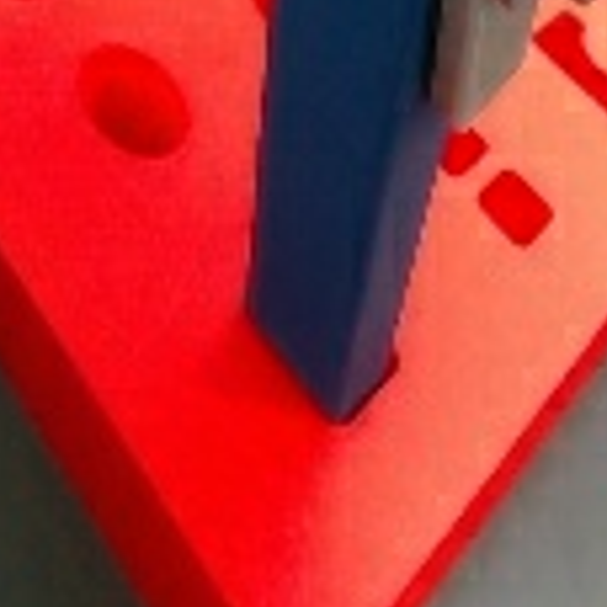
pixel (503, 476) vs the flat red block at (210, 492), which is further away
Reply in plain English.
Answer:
Depth comparison of pixel (503, 476) and the flat red block at (210, 492): the farther is pixel (503, 476).
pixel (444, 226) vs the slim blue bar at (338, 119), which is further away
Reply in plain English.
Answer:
Depth comparison of pixel (444, 226) and the slim blue bar at (338, 119): the farther is pixel (444, 226).
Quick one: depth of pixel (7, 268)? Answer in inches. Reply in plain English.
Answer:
Pixel (7, 268) is at a depth of 8.0 in.
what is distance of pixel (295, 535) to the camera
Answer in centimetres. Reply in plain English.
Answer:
The distance from the camera to pixel (295, 535) is 18.2 cm.
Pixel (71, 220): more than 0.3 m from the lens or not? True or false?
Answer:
false
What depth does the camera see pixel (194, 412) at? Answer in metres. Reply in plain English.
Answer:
The depth of pixel (194, 412) is 0.192 m.
